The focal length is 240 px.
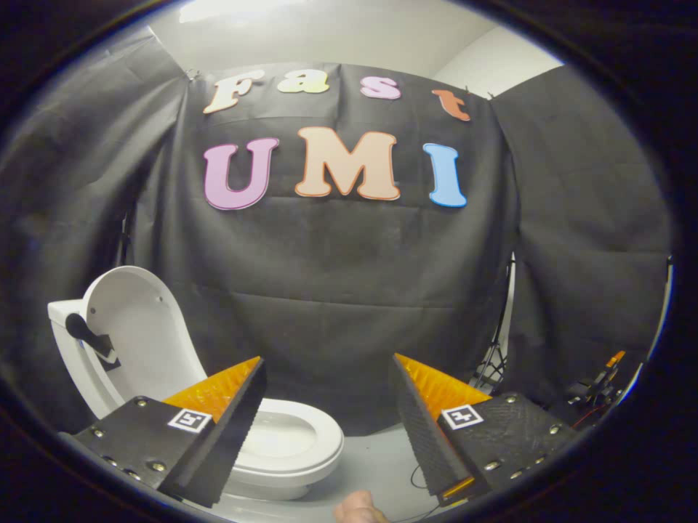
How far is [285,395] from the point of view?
74.5 cm

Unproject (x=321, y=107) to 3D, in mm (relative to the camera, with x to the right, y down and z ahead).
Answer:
(-98, -728, 781)

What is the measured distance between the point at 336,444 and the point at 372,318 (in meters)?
0.474

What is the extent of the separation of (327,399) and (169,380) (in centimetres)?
57.3

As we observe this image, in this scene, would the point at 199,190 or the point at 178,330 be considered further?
the point at 199,190

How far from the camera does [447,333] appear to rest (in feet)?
2.581

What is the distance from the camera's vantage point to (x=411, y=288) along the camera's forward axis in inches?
30.40

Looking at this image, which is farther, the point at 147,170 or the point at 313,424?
the point at 147,170

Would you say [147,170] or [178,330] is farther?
[147,170]

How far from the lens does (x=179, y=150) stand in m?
0.745

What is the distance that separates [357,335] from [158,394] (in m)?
0.649

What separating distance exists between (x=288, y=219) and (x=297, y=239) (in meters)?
0.085

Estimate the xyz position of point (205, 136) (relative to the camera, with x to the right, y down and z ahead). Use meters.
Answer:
(-0.612, -0.648, 0.767)

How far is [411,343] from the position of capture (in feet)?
2.519

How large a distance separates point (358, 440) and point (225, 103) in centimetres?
186.9

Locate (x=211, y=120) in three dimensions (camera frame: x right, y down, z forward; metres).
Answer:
(-0.605, -0.752, 0.765)

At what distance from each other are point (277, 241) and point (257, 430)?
674 millimetres

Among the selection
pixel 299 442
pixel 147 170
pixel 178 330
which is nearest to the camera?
pixel 299 442

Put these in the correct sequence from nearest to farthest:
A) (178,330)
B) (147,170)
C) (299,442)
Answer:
(299,442) < (178,330) < (147,170)

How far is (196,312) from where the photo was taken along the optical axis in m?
0.754

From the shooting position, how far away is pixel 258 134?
0.768 metres

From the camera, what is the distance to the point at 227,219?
0.770 meters

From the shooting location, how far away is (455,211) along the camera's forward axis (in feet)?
2.626
